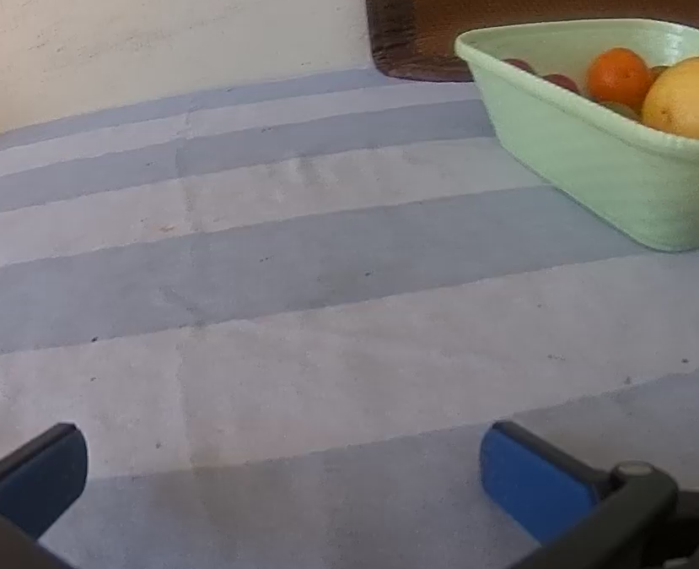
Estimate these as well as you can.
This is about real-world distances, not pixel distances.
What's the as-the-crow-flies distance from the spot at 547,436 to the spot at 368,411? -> around 5.1cm
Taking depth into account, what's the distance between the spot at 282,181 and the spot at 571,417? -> around 18.4cm
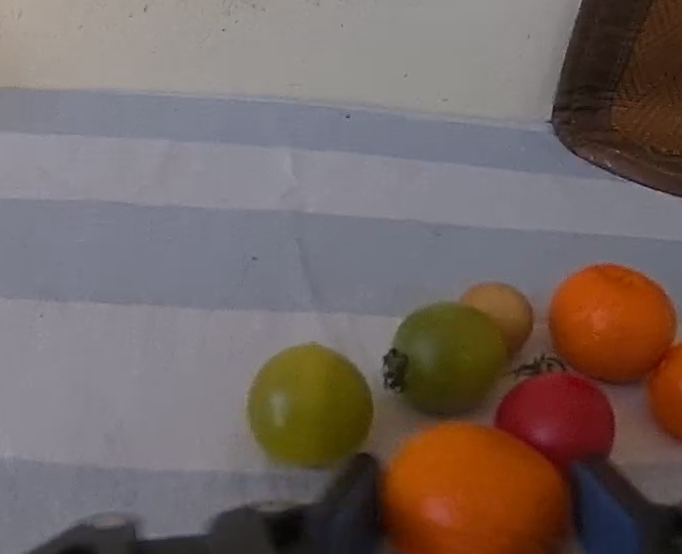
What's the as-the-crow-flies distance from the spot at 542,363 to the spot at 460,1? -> around 23.0cm
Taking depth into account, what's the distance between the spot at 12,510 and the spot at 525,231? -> around 21.3cm
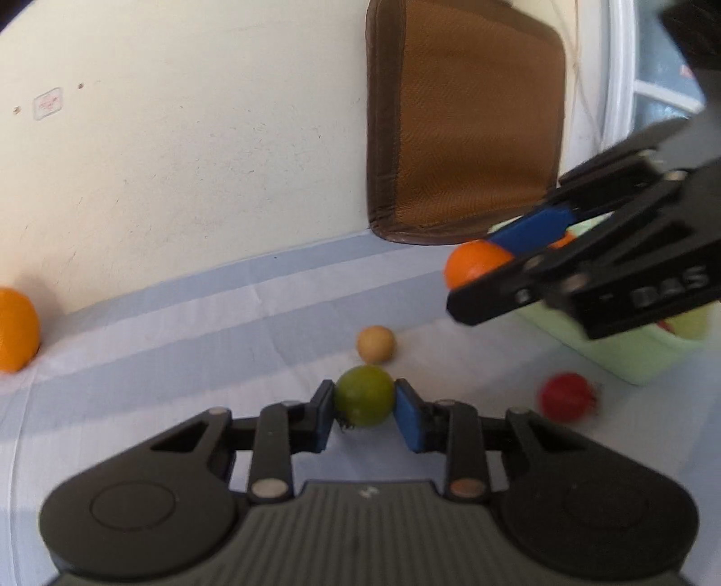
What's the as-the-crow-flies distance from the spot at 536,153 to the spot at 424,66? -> around 26.1cm
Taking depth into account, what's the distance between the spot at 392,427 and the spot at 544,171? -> around 51.9cm
